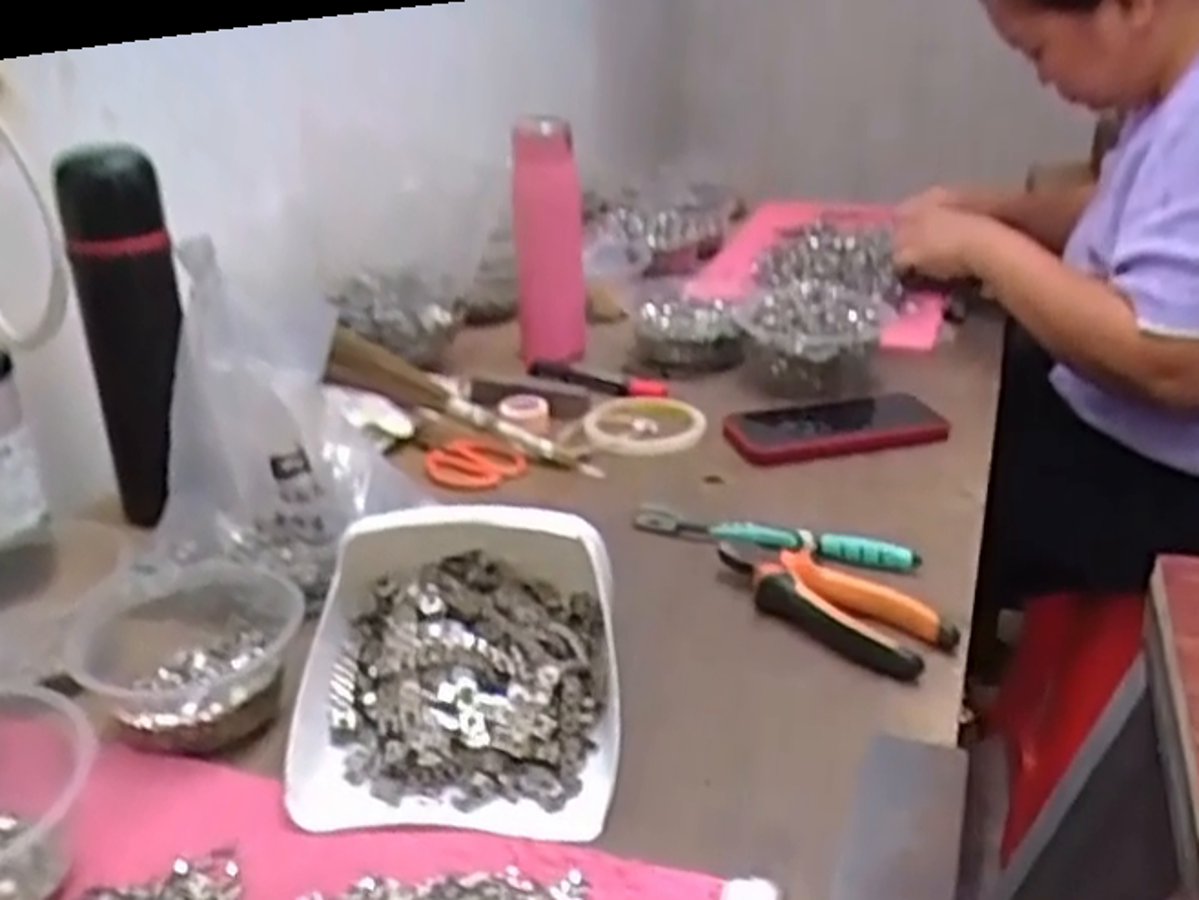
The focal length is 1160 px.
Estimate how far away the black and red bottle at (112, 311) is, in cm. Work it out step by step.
Edges: (82, 146), (160, 515)
True size across the line of sight ~ 25.1 cm
Apparent size = sqrt((160 - 82)**2 + (515 - 146)**2) = 377 px
Depth = focal length * true size / apparent size = 1160 * 25.1 / 377 = 77.2 cm
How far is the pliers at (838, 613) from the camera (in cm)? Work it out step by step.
Edges: (717, 548), (956, 650)
True size across the line of sight ~ 15.1 cm
Apparent size = sqrt((956 - 717)**2 + (650 - 548)**2) = 260 px
Depth = focal length * true size / apparent size = 1160 * 15.1 / 260 = 67.4 cm
